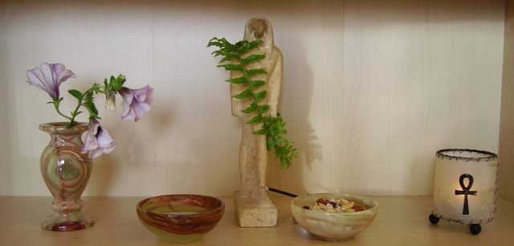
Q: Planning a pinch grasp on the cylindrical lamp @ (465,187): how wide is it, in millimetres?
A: approx. 76 mm
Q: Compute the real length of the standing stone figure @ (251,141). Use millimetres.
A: approx. 256 mm
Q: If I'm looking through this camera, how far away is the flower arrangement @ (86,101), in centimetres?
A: approx. 90.8 cm
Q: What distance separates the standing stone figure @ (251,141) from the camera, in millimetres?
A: approx. 947 mm
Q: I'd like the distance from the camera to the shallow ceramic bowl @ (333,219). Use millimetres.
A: approx. 850 mm
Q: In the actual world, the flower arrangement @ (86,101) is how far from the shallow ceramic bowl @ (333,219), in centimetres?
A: approx. 32.6 cm
